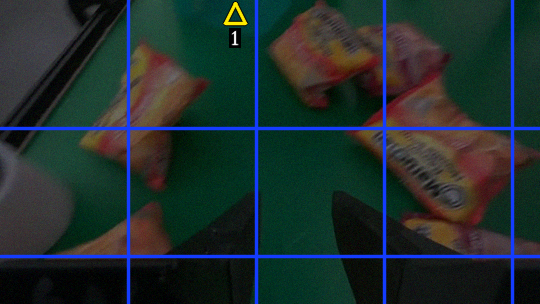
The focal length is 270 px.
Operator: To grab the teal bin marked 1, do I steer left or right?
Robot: left
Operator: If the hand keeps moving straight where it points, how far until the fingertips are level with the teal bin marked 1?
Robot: 34.8 cm
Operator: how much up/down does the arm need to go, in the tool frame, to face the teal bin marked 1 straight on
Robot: 11.4 cm up
